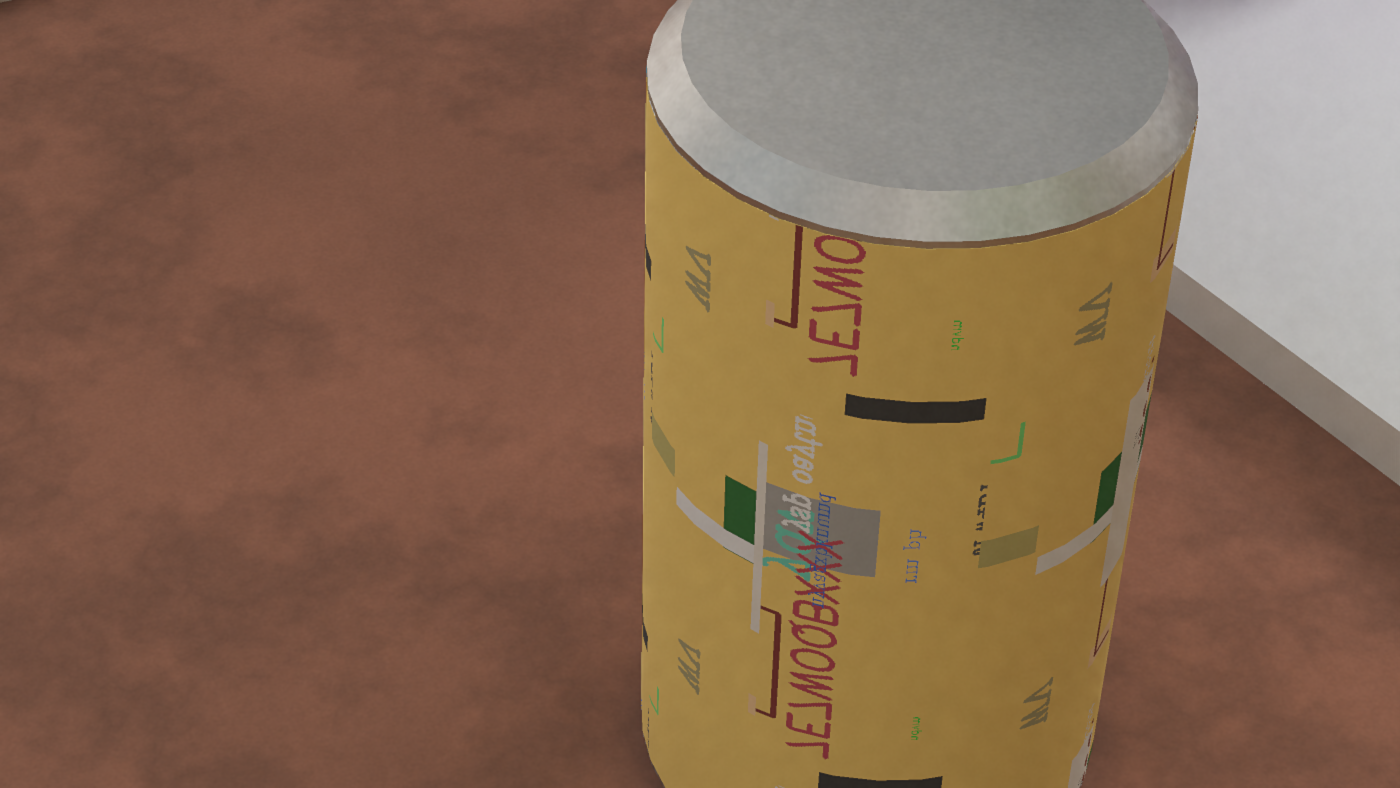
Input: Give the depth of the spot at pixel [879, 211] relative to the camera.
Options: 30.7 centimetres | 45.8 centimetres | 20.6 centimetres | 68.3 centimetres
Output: 30.7 centimetres
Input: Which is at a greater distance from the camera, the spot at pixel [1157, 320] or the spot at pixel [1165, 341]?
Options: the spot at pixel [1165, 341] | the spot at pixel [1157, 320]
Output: the spot at pixel [1165, 341]
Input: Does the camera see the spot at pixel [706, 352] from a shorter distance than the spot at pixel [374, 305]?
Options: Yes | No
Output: Yes
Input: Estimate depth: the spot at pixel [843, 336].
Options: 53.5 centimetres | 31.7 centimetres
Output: 31.7 centimetres
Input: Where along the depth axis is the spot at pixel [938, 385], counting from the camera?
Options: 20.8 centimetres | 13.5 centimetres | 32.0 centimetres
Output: 32.0 centimetres
